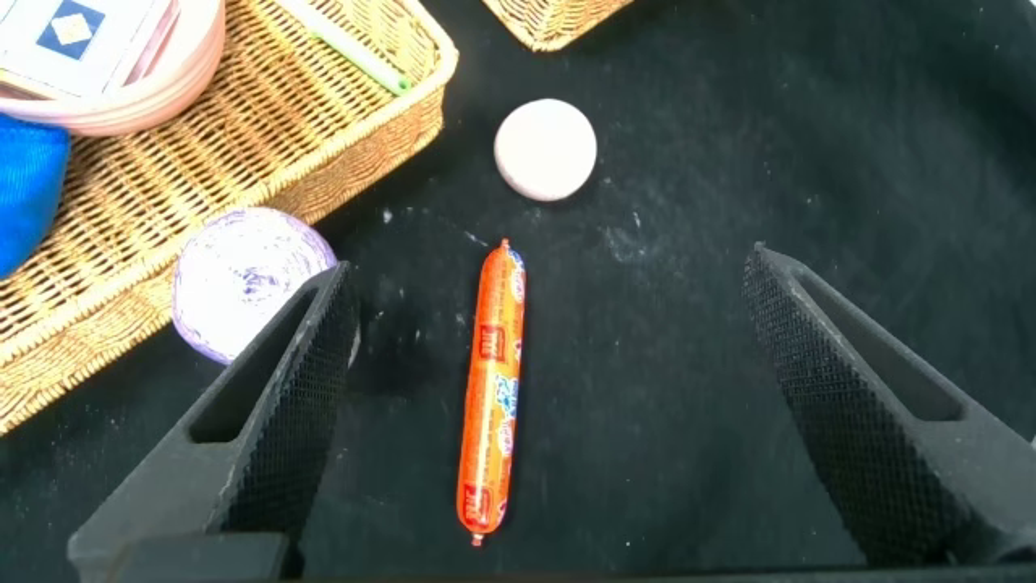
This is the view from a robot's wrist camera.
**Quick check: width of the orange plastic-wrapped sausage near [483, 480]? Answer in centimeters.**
About 2.8 centimeters

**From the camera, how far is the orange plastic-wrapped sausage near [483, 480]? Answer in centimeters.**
About 28.3 centimeters

